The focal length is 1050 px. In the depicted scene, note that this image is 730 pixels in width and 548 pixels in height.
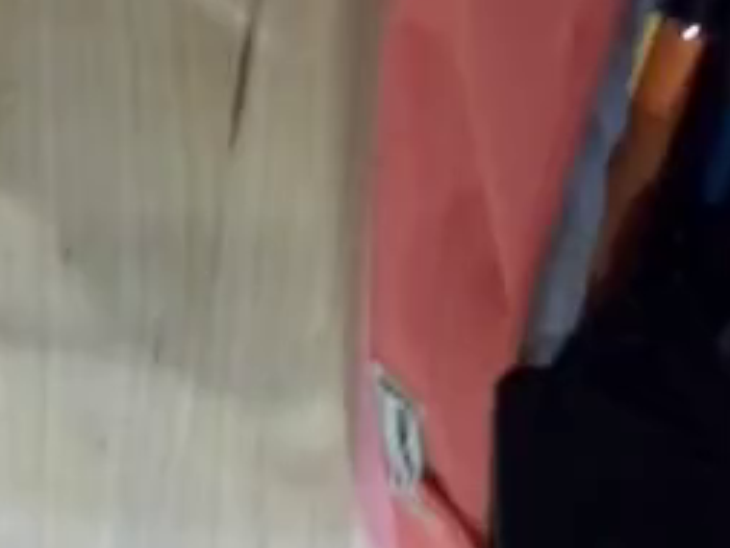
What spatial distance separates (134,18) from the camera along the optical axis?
230mm

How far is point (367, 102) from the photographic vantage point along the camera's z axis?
0.800 feet

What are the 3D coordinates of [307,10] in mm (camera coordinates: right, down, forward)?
(-12, -59, 234)

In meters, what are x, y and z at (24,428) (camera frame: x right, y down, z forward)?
(-0.082, 0.037, 0.266)

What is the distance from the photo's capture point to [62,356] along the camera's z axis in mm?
260

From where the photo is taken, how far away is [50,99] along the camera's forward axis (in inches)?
9.24

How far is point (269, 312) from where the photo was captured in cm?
26.2

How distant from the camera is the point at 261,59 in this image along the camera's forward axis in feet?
0.777

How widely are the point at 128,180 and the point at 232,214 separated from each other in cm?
2.4

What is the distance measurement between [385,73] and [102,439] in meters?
0.118

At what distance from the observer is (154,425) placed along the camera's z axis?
0.889ft

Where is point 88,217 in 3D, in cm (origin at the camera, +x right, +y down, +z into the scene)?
(-6.2, -1.3, 24.7)

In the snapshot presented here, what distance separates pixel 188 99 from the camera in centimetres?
23.8

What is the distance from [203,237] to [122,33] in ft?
0.164

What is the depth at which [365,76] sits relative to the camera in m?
0.241
